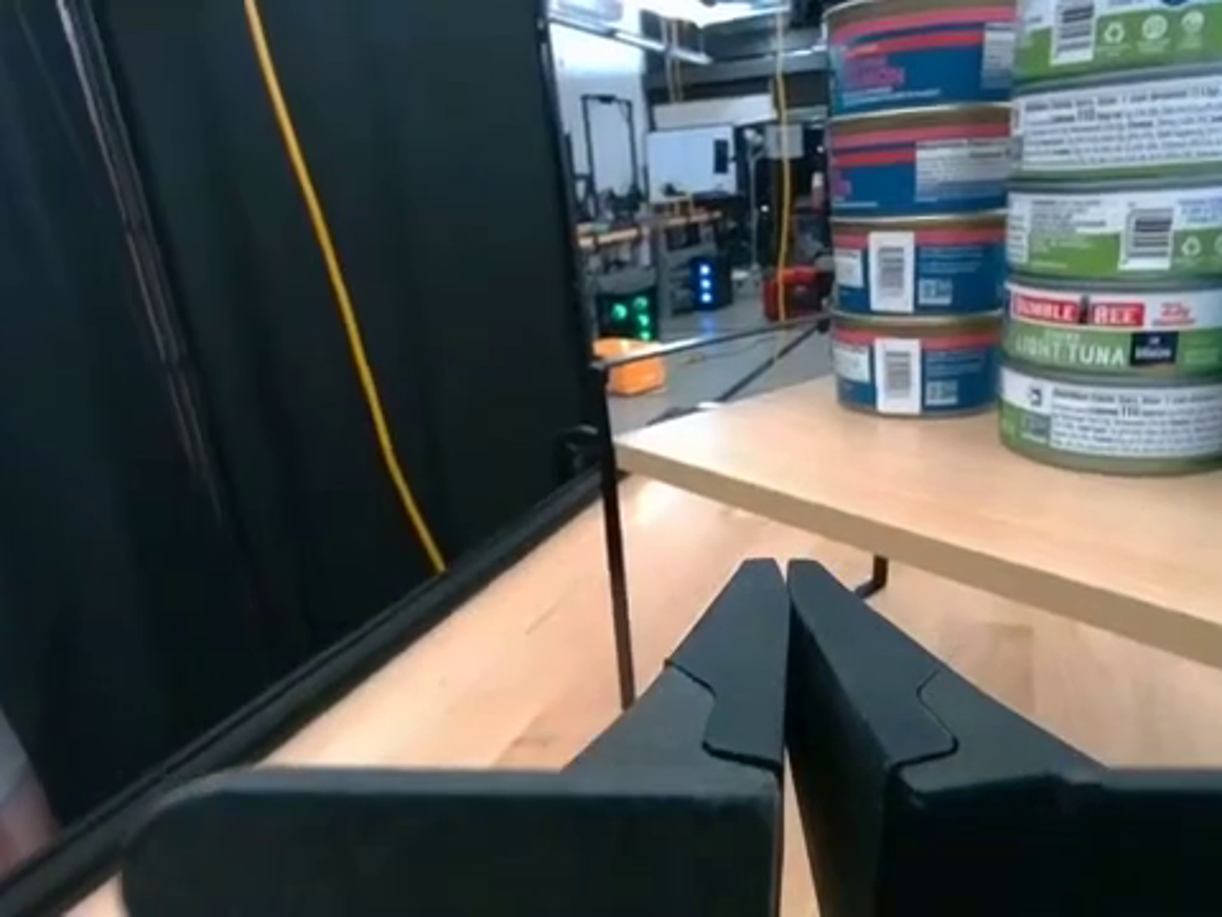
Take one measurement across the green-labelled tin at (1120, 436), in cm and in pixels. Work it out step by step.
Actual size ≈ 3.3 cm
Opposite edges: (1119, 472), (1122, 378)
Apparent size = √((1122 - 1119)² + (472 - 378)²) = 94 px
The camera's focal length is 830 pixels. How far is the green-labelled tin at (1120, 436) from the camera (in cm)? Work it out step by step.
Distance from the camera = focal length × actual size / apparent size = 830 × 3.3 / 94 = 29.1 cm
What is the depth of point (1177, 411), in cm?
27.5
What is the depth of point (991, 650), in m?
0.435
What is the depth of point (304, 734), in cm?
42.8
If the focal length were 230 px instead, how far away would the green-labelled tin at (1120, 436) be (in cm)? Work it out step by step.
Distance from the camera = focal length × actual size / apparent size = 230 × 3.3 / 94 = 8.1 cm
